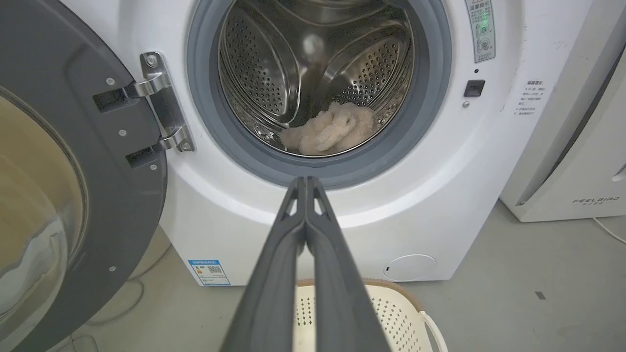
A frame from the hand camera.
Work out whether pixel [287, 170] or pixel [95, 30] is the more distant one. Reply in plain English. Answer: Given pixel [287, 170] and pixel [95, 30], the farther one from the lens is pixel [287, 170].
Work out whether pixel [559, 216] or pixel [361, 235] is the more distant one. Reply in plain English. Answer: Given pixel [559, 216] and pixel [361, 235], the farther one from the lens is pixel [559, 216].
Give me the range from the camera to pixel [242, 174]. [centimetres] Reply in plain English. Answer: Pixel [242, 174] appears at a camera distance of 40.1 centimetres.
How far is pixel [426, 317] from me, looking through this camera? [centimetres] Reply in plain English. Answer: The z-distance from the camera to pixel [426, 317] is 38.3 centimetres.
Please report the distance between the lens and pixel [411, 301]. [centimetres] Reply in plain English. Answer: The photo places pixel [411, 301] at a depth of 41.4 centimetres.
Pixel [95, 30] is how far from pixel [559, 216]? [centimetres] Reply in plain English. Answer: In the real scene, pixel [559, 216] and pixel [95, 30] are separated by 112.0 centimetres, point to point.
